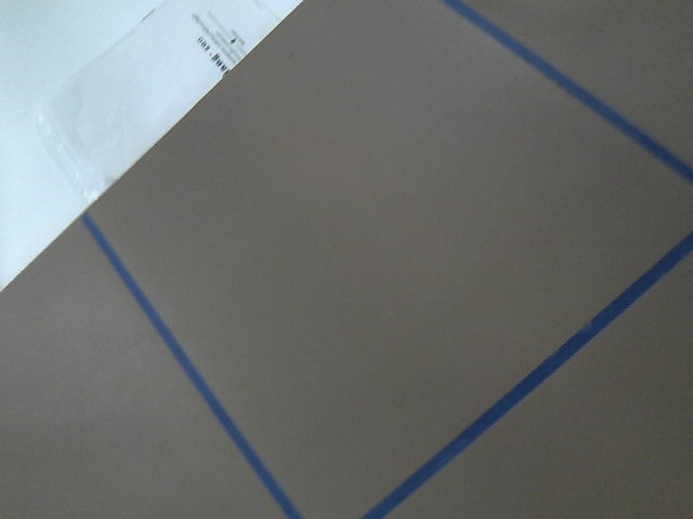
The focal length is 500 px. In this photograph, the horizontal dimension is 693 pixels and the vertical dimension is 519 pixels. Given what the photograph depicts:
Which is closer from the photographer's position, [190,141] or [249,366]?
[249,366]

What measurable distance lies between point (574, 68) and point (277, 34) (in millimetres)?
275

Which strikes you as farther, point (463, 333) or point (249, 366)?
point (249, 366)

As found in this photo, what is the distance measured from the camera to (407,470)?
37.7 centimetres

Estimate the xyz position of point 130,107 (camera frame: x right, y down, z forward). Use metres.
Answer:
(-0.283, -0.203, 0.658)

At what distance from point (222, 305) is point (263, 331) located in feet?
0.155

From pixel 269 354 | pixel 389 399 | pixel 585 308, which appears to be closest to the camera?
pixel 585 308

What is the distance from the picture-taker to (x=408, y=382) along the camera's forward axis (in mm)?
390

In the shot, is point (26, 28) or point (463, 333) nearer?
point (463, 333)

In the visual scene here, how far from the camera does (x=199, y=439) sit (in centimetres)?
42.7

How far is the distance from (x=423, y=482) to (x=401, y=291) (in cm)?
14.4

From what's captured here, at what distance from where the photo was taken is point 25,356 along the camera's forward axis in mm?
495

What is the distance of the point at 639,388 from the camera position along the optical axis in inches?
13.63

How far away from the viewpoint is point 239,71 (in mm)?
497

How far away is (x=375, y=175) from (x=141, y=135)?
0.364m

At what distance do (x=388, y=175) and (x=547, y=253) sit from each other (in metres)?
0.143

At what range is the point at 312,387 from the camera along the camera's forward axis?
41.0 cm

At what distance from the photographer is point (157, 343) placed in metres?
0.457

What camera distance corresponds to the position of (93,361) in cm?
47.2

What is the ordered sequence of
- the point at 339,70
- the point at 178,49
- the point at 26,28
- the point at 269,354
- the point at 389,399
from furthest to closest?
the point at 26,28 > the point at 178,49 > the point at 339,70 > the point at 269,354 > the point at 389,399

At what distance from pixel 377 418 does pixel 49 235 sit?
0.508 metres

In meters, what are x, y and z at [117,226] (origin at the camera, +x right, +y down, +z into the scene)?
(-0.226, -0.036, 0.497)

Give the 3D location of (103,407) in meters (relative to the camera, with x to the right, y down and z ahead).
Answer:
(-0.222, 0.132, 0.459)
